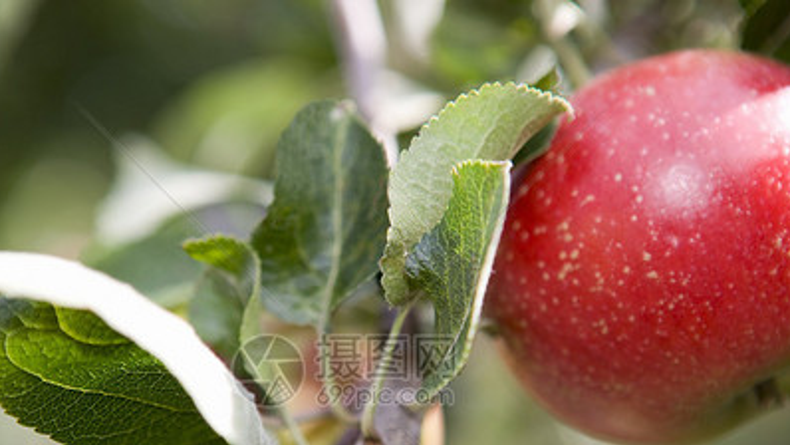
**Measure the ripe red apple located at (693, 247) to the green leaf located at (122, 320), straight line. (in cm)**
10.6cm

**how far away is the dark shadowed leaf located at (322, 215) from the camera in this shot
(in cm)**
31.2cm

